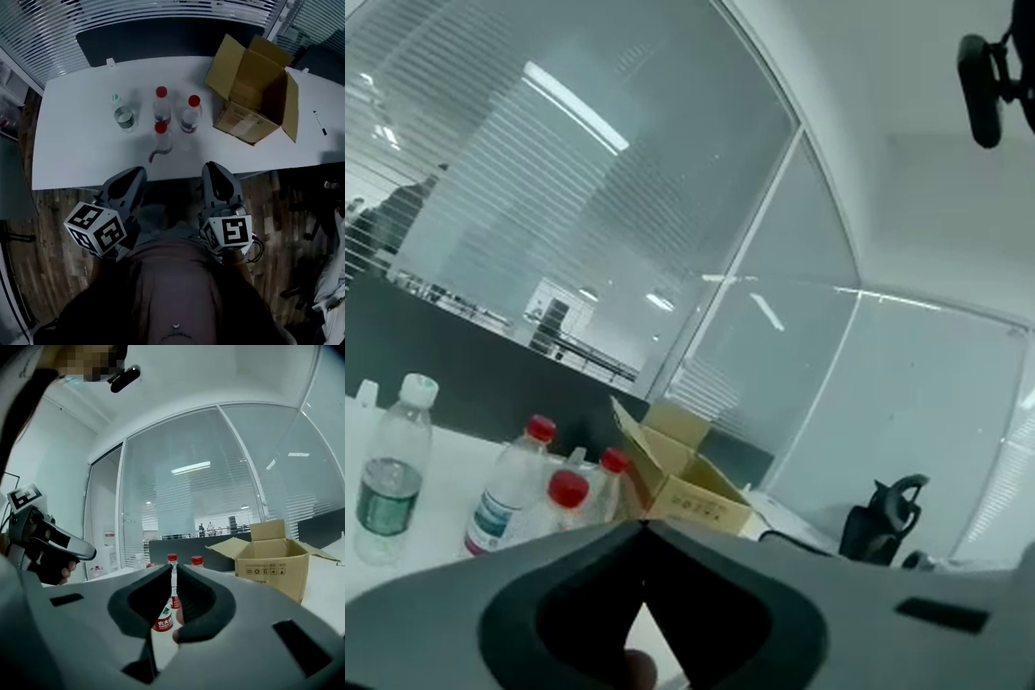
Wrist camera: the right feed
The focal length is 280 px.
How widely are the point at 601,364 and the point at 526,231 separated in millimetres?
412

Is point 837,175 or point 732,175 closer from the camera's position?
point 732,175

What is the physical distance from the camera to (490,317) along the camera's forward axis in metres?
0.565

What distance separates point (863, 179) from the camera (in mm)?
1417

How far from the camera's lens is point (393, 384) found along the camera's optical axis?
37.7 cm

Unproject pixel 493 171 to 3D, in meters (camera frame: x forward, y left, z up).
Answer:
(0.496, 0.413, 0.401)

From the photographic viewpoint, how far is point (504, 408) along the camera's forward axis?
555mm

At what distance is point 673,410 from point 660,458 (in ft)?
0.425

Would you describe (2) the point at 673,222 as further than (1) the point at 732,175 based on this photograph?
No

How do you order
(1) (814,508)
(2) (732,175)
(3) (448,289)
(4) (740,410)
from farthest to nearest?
(1) (814,508), (4) (740,410), (2) (732,175), (3) (448,289)

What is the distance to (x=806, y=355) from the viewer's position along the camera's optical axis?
1640 mm

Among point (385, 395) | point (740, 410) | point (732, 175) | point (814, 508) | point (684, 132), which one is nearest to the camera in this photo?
point (385, 395)

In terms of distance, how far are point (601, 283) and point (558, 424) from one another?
39.4cm

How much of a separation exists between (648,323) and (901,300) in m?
1.872

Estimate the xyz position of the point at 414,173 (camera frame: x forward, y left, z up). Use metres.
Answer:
(0.380, 0.538, 0.377)

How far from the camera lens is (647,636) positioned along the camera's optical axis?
0.303 meters

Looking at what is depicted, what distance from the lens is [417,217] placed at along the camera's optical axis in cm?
41.1

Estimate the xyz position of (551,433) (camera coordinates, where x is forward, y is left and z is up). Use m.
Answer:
(0.280, 0.152, -0.097)

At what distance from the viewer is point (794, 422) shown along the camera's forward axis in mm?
1768

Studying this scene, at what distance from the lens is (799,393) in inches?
66.76

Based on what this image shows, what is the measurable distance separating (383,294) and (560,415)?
1.582 feet

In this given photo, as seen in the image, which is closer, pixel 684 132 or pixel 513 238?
pixel 513 238

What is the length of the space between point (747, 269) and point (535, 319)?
79.9 cm
